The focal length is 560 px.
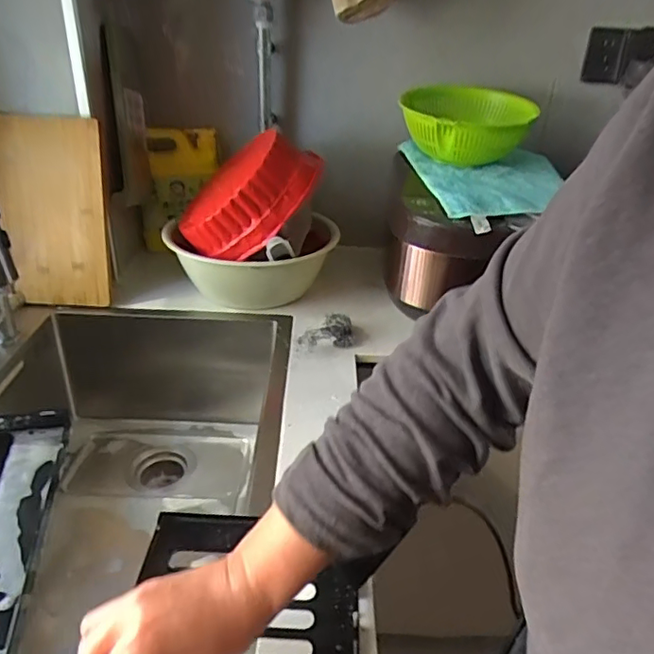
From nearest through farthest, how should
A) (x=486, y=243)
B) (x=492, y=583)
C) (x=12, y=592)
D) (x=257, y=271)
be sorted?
(x=12, y=592) < (x=486, y=243) < (x=257, y=271) < (x=492, y=583)

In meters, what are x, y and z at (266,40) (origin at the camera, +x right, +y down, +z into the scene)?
(-0.099, -0.475, 0.930)

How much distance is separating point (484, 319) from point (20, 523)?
1.525ft

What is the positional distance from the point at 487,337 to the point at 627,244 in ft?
0.374

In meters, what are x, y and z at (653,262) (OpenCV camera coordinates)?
(0.124, -0.025, 0.214)

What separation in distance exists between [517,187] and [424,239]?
0.167 meters

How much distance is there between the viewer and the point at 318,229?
0.988 metres

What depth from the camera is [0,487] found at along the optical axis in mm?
550

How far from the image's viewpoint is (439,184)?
0.814 m

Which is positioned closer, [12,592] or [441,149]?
[12,592]

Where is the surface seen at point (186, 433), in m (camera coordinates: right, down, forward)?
(-0.237, 0.179, 0.946)

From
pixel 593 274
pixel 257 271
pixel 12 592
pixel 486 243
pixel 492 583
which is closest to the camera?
pixel 593 274

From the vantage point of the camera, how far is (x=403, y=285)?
0.821 meters

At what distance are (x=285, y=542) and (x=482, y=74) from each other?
0.926m

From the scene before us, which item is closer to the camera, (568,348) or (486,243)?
(568,348)

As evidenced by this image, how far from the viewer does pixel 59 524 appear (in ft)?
2.524

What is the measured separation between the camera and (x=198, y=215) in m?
0.813

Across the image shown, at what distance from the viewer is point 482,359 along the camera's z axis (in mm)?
338

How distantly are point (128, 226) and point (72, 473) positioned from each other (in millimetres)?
402

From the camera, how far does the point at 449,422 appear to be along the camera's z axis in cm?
35.9

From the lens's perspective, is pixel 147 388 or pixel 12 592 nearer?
pixel 12 592

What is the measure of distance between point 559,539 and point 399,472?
0.449ft

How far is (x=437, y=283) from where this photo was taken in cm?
80.8
